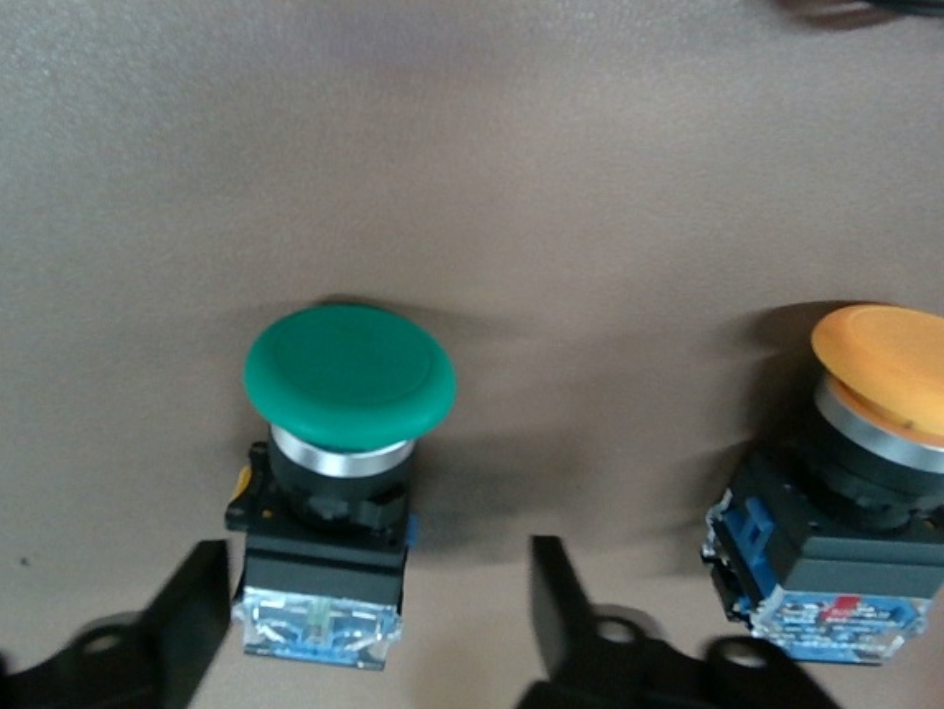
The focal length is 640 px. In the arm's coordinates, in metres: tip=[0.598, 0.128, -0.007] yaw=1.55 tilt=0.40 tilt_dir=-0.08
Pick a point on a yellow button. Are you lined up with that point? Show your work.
Yellow button: pixel (862, 480)
Going straight down, the gripper lands at: (381, 561)
Offset right in the picture ≈ 0.097 m
Offset up in the picture ≈ 0.045 m
Picture right, in the arm's axes = (cos(yaw), sin(yaw)) = (cos(1.55), sin(1.55)) = (0.021, 1.000)
Picture up, in the arm's axes = (-sin(yaw), cos(yaw)) = (-1.000, 0.021)
Move = offset right · picture right + offset up · picture up = 0.097 · (0.021, 1.000) + 0.045 · (-1.000, 0.021) = (-0.043, 0.098) m
New position = tip + move = (0.598, 0.128) + (-0.043, 0.098) = (0.555, 0.226) m
Length of the move = √((-0.043)² + 0.098²) = 0.107 m
Lined up (within 0.02 m)? 0.107 ≥ 0.02, so no
